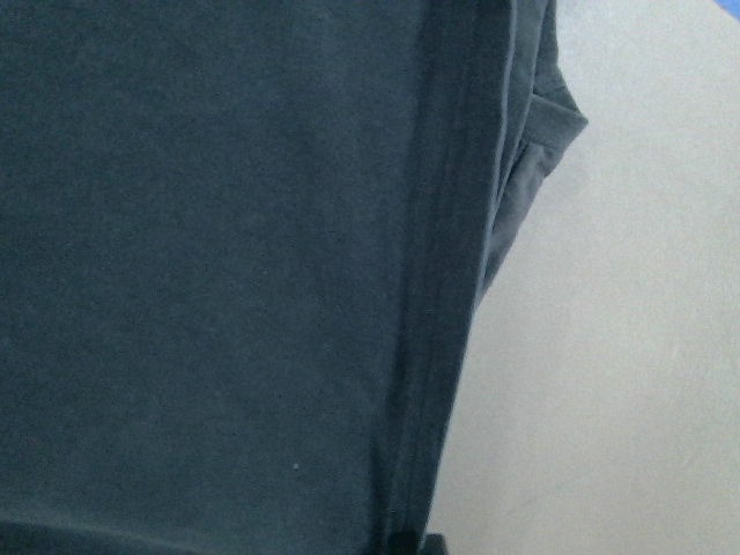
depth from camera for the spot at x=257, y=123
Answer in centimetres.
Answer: 18.0 centimetres, roughly.
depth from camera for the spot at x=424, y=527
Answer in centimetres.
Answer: 16.8 centimetres, roughly.
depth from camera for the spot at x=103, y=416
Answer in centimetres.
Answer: 16.3 centimetres, roughly.
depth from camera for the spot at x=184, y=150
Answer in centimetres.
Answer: 17.5 centimetres, roughly.
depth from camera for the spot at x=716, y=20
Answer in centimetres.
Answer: 23.7 centimetres, roughly.
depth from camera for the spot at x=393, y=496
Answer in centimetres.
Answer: 17.5 centimetres, roughly.
